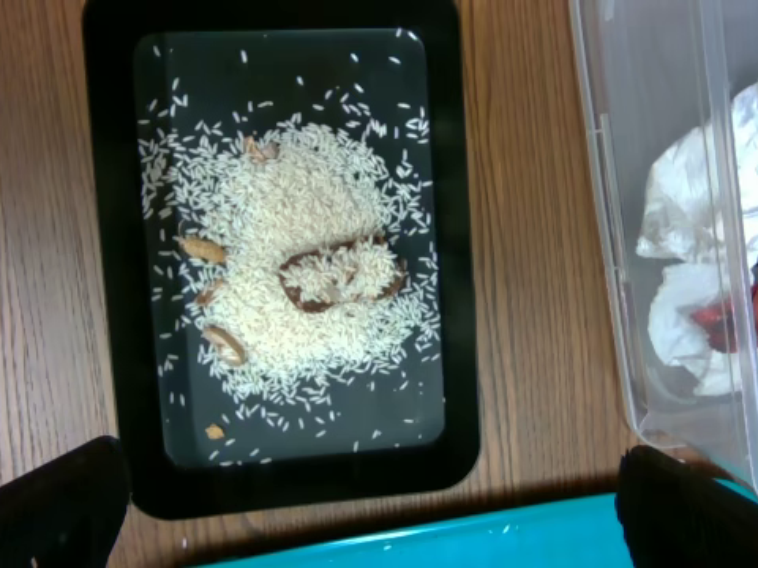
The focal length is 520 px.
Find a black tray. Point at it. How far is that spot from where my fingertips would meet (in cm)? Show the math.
Where the fingertips would meet: pixel (371, 468), depth ~ 9.5 cm
Black tray: pixel (133, 29), depth ~ 27.9 cm
Forward = object depth - fingertip depth = 27.9 - 9.5 = 18.4 cm
Right of the fingertips ~ -13.3 cm
Down from the fingertips ~ -17.5 cm
Straight-line distance = sqrt(forward**2 + right**2 + down**2) = sqrt(18.4**2 + (-13.3)**2 + (-17.5)**2) = 28.7 cm
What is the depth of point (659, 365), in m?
0.32
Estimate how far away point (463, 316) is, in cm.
31.2
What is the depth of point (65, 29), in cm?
27.9
